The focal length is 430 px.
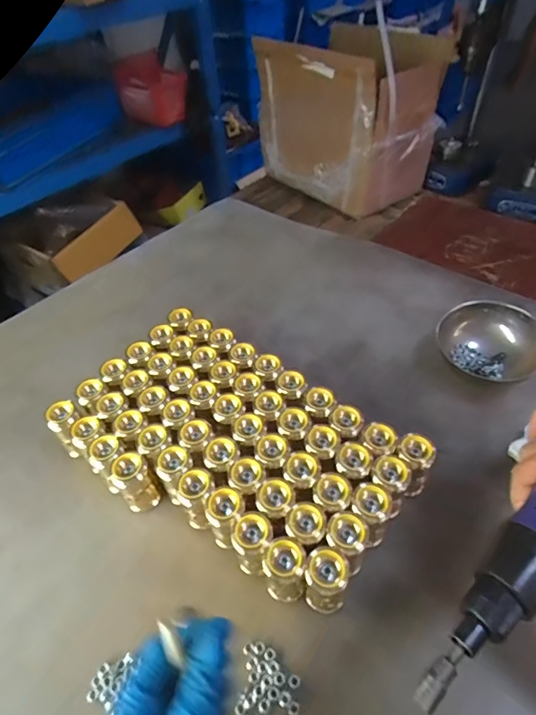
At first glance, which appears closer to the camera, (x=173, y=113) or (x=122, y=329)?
(x=122, y=329)

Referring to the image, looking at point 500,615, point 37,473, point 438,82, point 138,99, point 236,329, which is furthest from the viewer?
point 138,99

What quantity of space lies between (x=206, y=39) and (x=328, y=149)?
783 mm

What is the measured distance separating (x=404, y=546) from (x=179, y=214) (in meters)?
1.438

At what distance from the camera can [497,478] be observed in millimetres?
403

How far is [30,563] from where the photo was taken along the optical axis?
38.0 cm

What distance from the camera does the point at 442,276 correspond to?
0.617 metres

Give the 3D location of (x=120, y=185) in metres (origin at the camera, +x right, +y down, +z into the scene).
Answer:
(-0.549, -0.642, 1.594)

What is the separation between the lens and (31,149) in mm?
1025

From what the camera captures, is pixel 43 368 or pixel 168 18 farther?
pixel 168 18

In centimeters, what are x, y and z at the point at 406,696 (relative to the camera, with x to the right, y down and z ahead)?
(10.0, 24.5, 30.9)

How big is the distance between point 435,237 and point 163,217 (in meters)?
1.194

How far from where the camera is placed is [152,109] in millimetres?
1162

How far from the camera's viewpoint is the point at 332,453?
0.385m

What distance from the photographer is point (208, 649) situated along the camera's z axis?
9.29 inches

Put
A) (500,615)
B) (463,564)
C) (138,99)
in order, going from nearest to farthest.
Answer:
(500,615) → (463,564) → (138,99)

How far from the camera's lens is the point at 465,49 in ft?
2.210

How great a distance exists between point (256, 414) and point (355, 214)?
0.523m

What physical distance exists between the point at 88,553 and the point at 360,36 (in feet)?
2.641

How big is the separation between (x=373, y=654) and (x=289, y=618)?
6.8 cm

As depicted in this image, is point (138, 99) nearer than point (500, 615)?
No

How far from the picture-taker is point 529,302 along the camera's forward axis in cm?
56.1

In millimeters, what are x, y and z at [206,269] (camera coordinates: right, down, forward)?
(-96, -136, 661)
